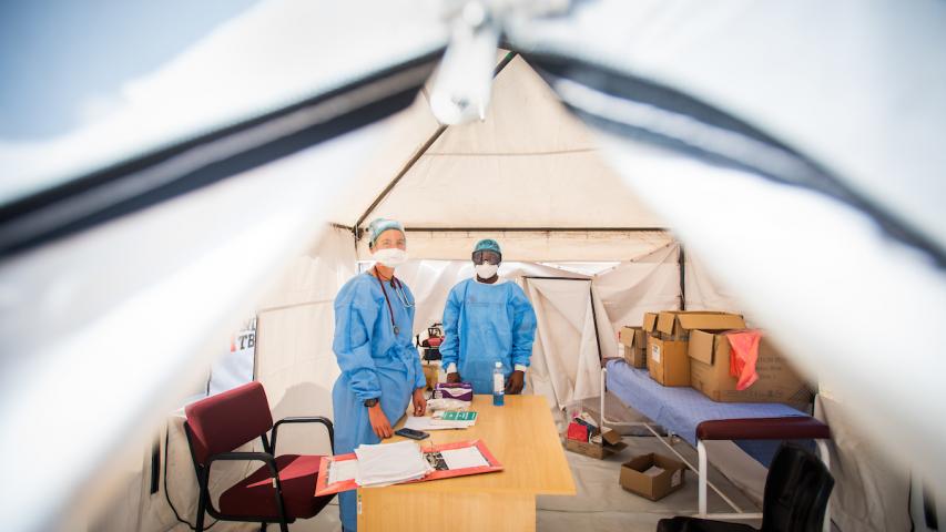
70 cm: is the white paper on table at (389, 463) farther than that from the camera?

Yes

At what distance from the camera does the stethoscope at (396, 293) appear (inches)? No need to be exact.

79 in

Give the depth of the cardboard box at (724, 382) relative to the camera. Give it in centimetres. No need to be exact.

223 cm

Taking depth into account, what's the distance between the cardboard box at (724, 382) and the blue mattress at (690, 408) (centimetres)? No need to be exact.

22 cm

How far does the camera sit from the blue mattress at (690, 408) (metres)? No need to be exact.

2.16 m

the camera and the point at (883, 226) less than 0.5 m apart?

No

